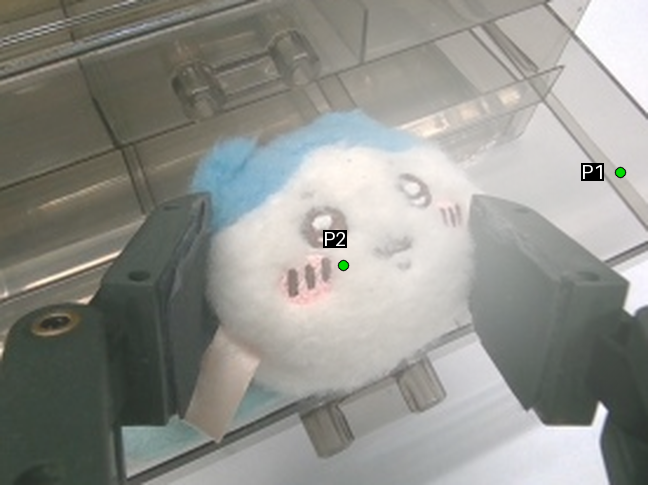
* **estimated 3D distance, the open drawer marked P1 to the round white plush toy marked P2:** 127 millimetres.
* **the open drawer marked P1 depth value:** 160 millimetres.
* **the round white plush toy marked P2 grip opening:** 45 millimetres.
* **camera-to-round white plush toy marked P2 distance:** 78 millimetres.
